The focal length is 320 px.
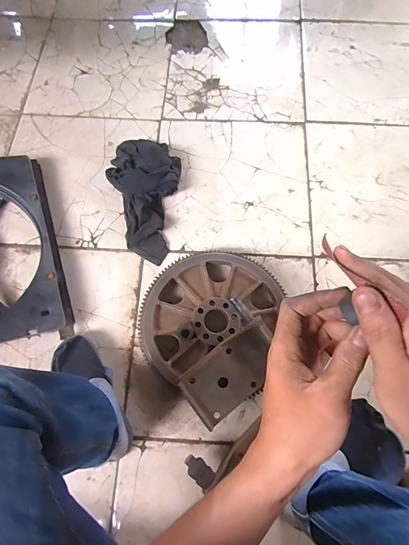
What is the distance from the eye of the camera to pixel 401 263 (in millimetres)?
752

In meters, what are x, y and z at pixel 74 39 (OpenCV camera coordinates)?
(-0.411, -0.739, 1.009)

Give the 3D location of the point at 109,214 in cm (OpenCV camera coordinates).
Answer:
(-24.0, -14.6, 80.2)

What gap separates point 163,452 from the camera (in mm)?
628

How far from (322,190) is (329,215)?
0.07 metres

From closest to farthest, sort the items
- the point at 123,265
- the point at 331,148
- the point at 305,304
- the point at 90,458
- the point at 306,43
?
the point at 305,304, the point at 90,458, the point at 123,265, the point at 331,148, the point at 306,43

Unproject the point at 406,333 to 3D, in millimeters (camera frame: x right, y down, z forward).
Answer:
(116, 35, 183)

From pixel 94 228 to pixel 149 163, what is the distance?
0.21 m

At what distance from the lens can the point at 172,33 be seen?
1.01 m

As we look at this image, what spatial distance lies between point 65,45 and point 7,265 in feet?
2.42

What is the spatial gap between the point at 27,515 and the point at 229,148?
0.83 meters

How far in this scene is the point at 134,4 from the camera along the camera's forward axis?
1.04m

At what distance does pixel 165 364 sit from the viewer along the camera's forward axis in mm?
638

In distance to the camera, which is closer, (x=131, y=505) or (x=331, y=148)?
(x=131, y=505)

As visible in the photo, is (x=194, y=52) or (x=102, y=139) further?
(x=194, y=52)

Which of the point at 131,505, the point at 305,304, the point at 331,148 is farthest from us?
the point at 331,148

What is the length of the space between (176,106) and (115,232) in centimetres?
42.5

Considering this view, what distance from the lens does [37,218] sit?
0.77 m

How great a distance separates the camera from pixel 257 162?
0.84 metres

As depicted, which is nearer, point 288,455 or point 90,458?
point 288,455

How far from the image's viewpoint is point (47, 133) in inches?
35.21

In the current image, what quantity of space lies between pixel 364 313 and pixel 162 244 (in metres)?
0.62

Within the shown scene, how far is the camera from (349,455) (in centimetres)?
60.7
